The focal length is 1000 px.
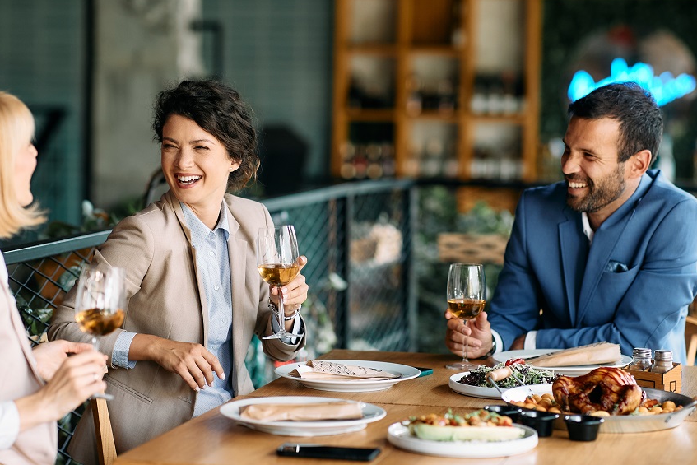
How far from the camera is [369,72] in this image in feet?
26.8

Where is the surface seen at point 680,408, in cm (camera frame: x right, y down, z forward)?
(56, 30, 170)

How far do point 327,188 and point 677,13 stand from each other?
14.9 ft

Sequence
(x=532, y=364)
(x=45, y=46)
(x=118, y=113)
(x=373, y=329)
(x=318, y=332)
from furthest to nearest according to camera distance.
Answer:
1. (x=45, y=46)
2. (x=118, y=113)
3. (x=373, y=329)
4. (x=318, y=332)
5. (x=532, y=364)

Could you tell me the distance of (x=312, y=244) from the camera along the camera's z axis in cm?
476

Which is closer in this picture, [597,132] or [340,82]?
[597,132]

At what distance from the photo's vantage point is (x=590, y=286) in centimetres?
258

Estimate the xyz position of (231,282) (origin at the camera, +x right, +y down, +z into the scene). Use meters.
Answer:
(-0.27, 0.12, 2.31)

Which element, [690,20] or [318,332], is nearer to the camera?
[318,332]

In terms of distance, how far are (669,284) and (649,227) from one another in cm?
16

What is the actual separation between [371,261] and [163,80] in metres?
2.20

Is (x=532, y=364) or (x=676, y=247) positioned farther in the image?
(x=676, y=247)

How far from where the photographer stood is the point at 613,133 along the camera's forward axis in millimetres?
2588

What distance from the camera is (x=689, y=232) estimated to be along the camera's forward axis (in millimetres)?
2555

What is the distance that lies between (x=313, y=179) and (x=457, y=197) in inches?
46.7

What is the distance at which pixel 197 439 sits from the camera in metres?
1.59

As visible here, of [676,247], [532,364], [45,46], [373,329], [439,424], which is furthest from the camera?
[45,46]

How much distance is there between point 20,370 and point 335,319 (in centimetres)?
335

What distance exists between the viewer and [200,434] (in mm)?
1613

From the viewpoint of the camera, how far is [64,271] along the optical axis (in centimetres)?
302

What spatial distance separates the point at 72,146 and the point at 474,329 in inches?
235

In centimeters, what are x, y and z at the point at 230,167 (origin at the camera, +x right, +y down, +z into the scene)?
(-28, -15, 235)

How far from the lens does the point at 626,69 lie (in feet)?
25.5
